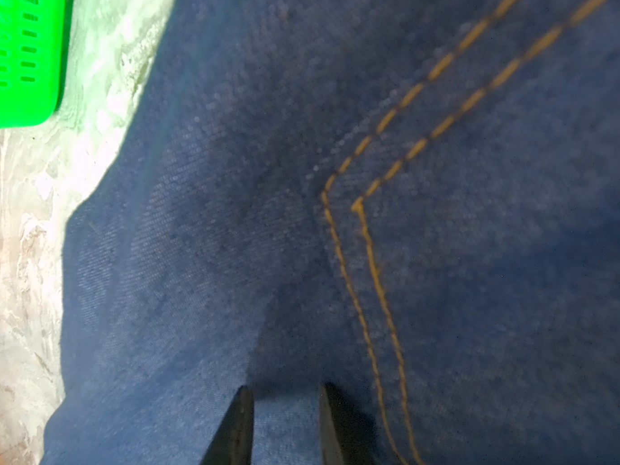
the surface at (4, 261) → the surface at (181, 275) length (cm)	35.4
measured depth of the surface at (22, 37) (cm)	13.7
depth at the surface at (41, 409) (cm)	31.0
